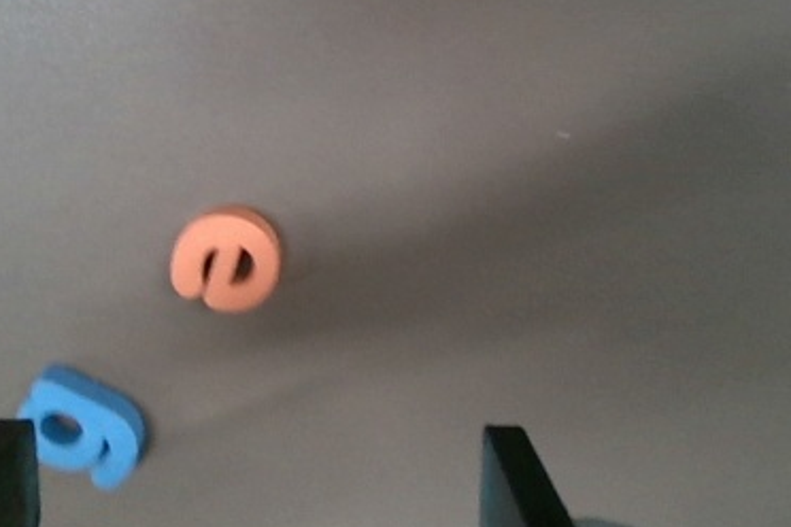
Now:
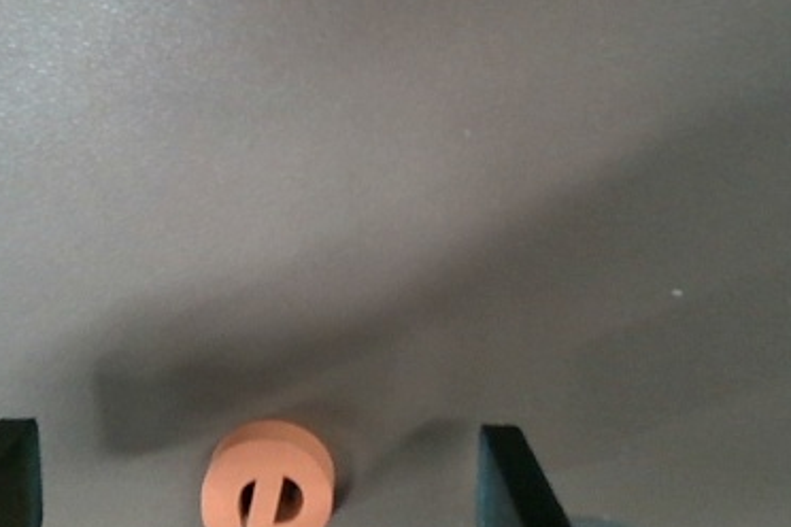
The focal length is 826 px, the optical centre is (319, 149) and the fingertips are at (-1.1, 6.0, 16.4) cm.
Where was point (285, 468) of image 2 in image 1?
[242, 240]
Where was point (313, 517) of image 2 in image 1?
[263, 283]
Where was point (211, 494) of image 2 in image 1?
[180, 257]
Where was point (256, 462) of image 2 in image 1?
[218, 233]
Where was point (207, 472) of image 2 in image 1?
[177, 239]
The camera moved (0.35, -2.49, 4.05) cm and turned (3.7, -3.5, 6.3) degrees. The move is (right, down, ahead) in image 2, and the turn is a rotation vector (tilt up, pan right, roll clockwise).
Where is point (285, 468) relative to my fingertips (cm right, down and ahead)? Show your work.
In image 1: (242, 240)
Lens distortion: small
Corrected for the turn = (242, 240) rotated by (-3.7, 3.5, -6.3) degrees = (306, 299)
Shift in y = 299 - 468 = -169 px
Pixels from centre = 299 - 149 = 150 px
Depth = (focal length * move down - pixels from centre * move ahead) / shift = (826 * (-2.49) - 150 * 4.05) / (-169) = (-2056.74 - 607.5) / (-169) = -2664.24 / (-169) = 15.8 cm
Right of the camera = (x - centre x) * depth / focal length = (285 - 319) * 15.8 / 826 = -0.7 cm
Down from the camera = (y - centre y) * depth / focal length = (468 - 149) * 15.8 / 826 = 6.1 cm
From the fingertips = (right, down, depth) - fingertips = (-0.7, 6.1, 15.8) - (-1.1, 6.0, 16.4) = (0.4, 0.1, -0.6) cm
Between the fingers? yes
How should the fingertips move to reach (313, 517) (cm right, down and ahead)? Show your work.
In image 1: (263, 283)
Lens distortion: small
Corrected for the turn = (263, 283) rotated by (-3.7, 3.5, -6.3) degrees = (331, 341)
Shift in y = 341 - 517 = -176 px
Pixels from centre = 341 - 149 = 192 px
Depth = (focal length * move down - pixels from centre * move ahead) / shift = (826 * (-2.49) - 192 * 4.05) / (-176) = (-2056.74 - 777.6) / (-176) = -2834.34 / (-176) = 16.1 cm
Right of the camera = (x - centre x) * depth / focal length = (313 - 319) * 16.1 / 826 = -0.1 cm
Down from the camera = (y - centre y) * depth / focal length = (517 - 149) * 16.1 / 826 = 7.2 cm
From the fingertips = (right, down, depth) - fingertips = (-0.1, 7.2, 16.1) - (-1.1, 6.0, 16.4) = (1.0, 1.2, -0.3) cm
Between the fingers? maybe
